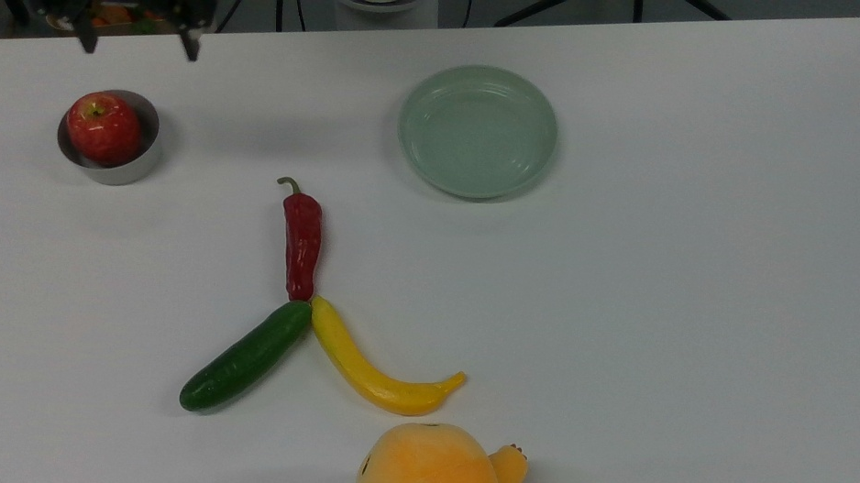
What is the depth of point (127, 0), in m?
0.668
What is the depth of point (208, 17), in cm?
67.9
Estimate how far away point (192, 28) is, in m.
0.696
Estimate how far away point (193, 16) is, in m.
0.676
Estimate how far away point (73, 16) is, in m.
0.686
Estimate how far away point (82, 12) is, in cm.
70.1
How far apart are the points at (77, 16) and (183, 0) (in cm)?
9.4
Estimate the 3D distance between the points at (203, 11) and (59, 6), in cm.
12.7
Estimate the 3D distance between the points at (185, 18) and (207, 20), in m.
0.020
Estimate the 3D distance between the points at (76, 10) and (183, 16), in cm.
8.8
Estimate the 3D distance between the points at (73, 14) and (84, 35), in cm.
2.6
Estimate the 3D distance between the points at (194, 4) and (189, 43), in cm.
5.2
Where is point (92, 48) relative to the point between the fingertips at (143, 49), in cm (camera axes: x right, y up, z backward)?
-4.3, -0.2, 0.7
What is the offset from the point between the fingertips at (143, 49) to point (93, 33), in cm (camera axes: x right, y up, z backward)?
-4.2, 1.2, 0.5
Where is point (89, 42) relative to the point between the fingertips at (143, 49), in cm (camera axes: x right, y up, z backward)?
-4.2, 0.1, 1.3
